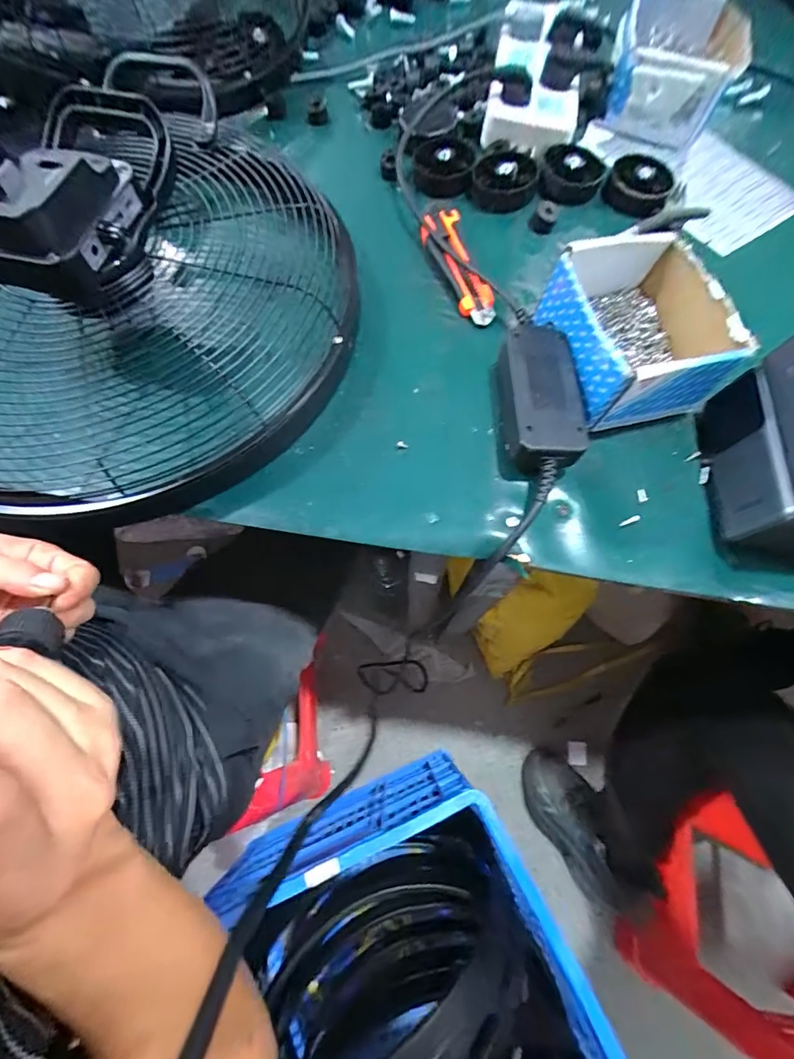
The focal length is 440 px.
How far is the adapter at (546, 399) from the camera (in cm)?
35.3
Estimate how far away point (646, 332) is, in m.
0.329
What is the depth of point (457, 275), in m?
0.409
